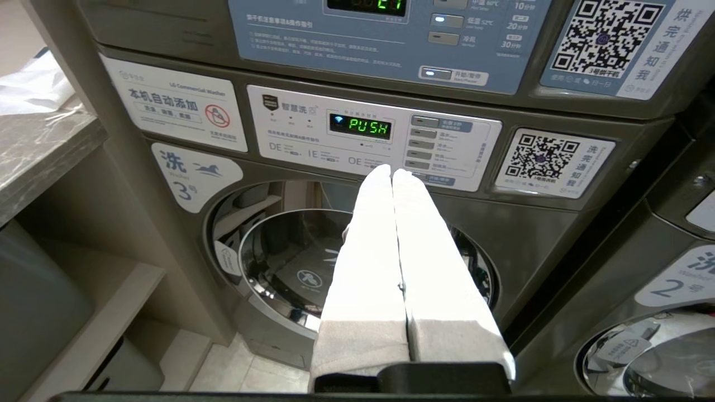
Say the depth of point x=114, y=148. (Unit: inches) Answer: 22.0
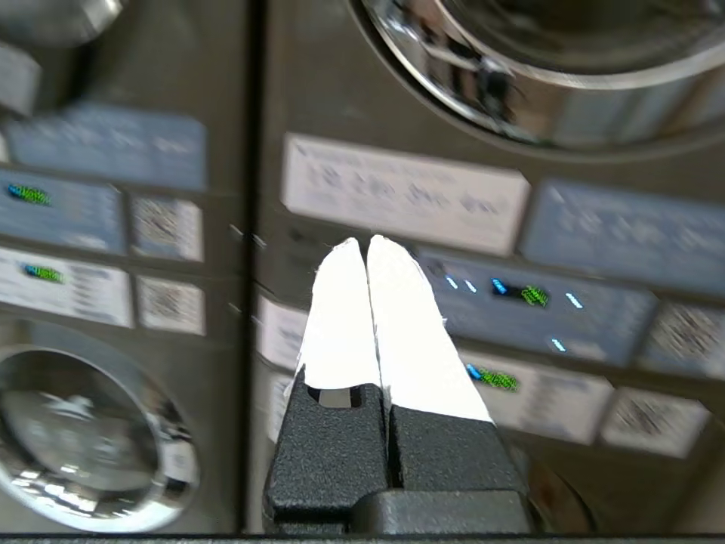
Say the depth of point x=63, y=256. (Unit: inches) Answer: 28.6
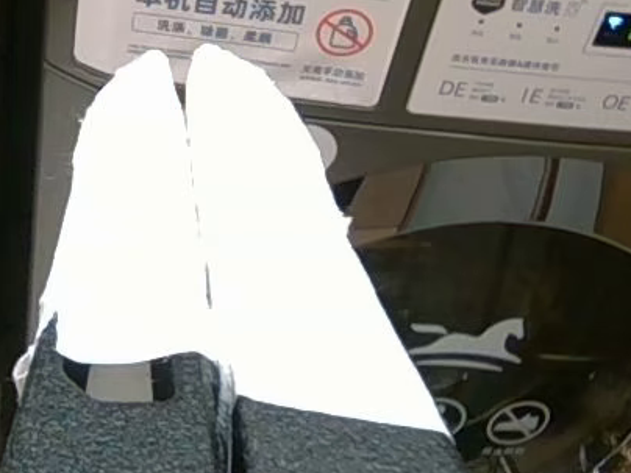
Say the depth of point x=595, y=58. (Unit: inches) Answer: 25.1
